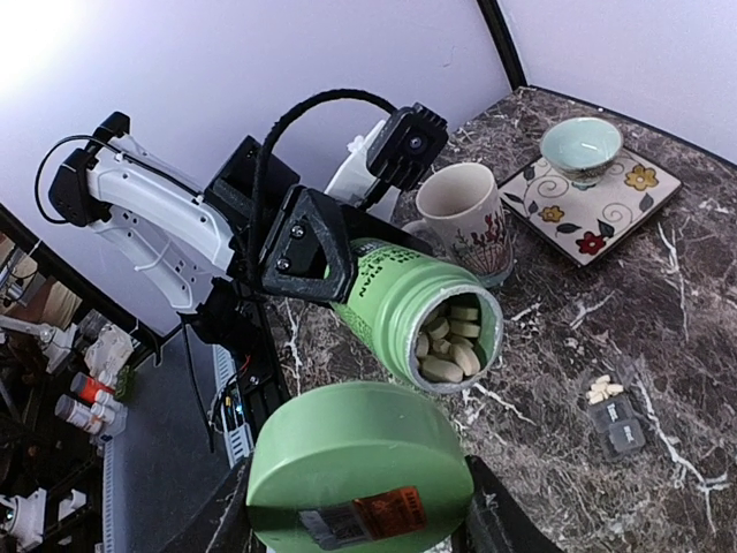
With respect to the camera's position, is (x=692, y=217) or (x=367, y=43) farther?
(x=367, y=43)

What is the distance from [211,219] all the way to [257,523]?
1.051 ft

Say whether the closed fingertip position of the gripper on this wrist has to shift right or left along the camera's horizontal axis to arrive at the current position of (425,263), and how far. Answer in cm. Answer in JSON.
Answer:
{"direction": "right", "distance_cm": 2.6}

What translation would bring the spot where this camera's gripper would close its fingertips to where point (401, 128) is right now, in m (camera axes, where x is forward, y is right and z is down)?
(0.130, 0.026, -0.141)

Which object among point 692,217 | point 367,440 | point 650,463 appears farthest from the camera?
point 692,217

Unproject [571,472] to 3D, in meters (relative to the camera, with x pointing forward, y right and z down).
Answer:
(0.302, 0.201, 0.184)

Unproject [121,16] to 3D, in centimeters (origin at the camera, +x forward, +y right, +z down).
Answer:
(46.7, -38.6, -42.5)

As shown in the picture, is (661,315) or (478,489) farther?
(661,315)

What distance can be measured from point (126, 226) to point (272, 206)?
24.9 cm

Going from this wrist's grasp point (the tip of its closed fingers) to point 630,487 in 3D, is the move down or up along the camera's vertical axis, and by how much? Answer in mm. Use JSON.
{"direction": "down", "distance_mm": 138}

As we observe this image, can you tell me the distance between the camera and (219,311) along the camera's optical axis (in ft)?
1.80

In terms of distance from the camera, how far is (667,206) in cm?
40.3

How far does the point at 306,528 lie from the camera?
71 mm

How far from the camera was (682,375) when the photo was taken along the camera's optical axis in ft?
0.95

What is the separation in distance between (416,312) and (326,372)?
1.397 feet

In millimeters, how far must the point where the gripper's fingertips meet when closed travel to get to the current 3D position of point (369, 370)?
414

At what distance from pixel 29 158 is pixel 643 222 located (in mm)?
972

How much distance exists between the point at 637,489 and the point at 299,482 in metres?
0.36

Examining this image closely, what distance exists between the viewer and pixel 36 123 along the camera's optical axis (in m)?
0.49

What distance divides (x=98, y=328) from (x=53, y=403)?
117.54 inches

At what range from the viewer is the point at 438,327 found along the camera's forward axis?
0.487 feet

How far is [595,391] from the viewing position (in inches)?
12.75

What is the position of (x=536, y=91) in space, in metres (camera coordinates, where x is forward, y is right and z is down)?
(0.699, 0.370, -0.384)

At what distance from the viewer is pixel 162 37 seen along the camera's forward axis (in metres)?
0.52

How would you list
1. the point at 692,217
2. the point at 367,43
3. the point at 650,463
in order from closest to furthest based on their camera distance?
the point at 650,463 → the point at 692,217 → the point at 367,43

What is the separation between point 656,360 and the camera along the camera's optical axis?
31.6cm

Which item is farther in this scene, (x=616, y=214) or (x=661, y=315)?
(x=616, y=214)
